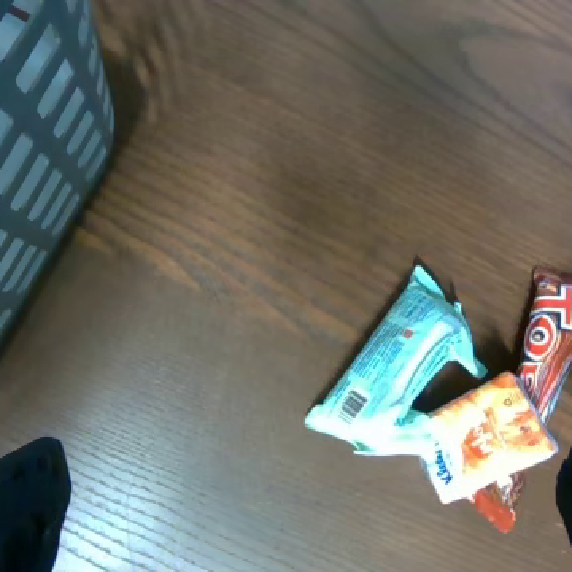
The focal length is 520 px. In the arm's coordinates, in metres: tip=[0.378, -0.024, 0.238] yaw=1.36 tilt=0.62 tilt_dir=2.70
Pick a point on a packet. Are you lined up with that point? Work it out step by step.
Packet: at (421, 339)
Going straight down, the gripper lands at: (245, 391)
Gap right in the image ~ 0.103 m
Gap up in the image ~ 0.034 m
Image right, in the arm's axes = (cos(yaw), sin(yaw)) = (cos(1.36), sin(1.36)) = (0.209, 0.978)
Image up, in the arm's axes = (-sin(yaw), cos(yaw)) = (-0.978, 0.209)
Move = gap right * image right + gap up * image up = 0.103 * (0.209, 0.978) + 0.034 * (-0.978, 0.209) = (-0.012, 0.108) m
Target = tip + move = (0.378, -0.024) + (-0.012, 0.108) = (0.366, 0.084) m
Distance to move = sqrt((-0.012)**2 + 0.108**2) = 0.109 m
Lined up (within 0.02 m)? 0.109 >= 0.02, so no
